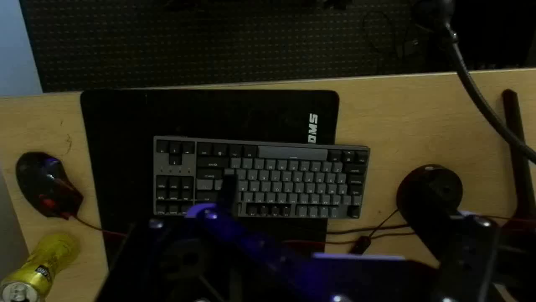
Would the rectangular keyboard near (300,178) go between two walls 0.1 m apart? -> No.
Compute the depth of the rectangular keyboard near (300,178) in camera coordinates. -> Roughly 53.5 cm.
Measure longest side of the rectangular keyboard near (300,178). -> Roughly 36.2 cm.
